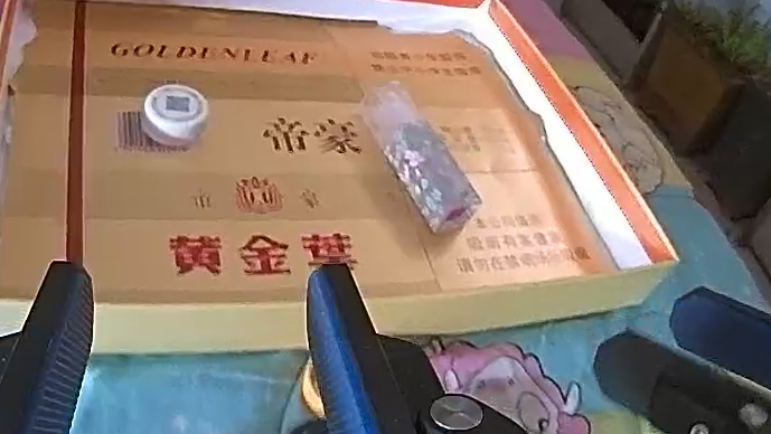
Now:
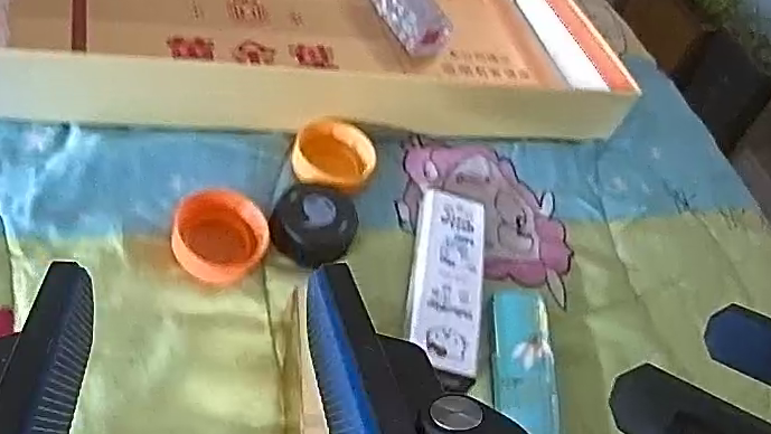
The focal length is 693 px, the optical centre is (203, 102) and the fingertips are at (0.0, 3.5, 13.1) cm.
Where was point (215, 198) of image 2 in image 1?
out of view
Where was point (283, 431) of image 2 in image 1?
out of view
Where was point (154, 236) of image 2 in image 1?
out of view
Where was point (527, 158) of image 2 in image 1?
[554, 345]
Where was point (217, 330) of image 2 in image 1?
out of view
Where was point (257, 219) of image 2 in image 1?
out of view
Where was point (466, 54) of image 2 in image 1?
[493, 220]
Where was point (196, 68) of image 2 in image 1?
[200, 292]
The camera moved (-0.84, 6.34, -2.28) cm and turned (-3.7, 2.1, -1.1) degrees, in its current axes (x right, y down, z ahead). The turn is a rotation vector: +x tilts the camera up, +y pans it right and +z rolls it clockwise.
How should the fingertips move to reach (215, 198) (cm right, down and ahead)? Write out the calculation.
Match in image 1: out of view, so can't triangulate
Depth by eye ≈ 22.5 cm
Right of the camera = (x - centre x) × depth / focal length = (215 - 203) × 22.5 / 693 = 0.4 cm
Down from the camera = (y - centre y) × depth / focal length = (198 - 102) × 22.5 / 693 = 3.1 cm
From the fingertips = (right, down, depth) - fingertips = (0.4, 3.1, 22.5) - (0.0, 3.5, 13.1) = (0.4, -0.4, 9.4) cm
Would closing now pinch that exact spot? no
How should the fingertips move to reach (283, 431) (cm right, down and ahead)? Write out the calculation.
Match in image 1: out of view, so can't triangulate
Depth by eye ≈ 18.0 cm
Right of the camera ≈ 2.3 cm
Down from the camera ≈ 9.3 cm
From the fingertips = (right, down, depth) - fingertips = (2.3, 9.3, 18.0) - (0.0, 3.5, 13.1) = (2.3, 5.8, 4.9) cm
Would closing now pinch that exact spot? no
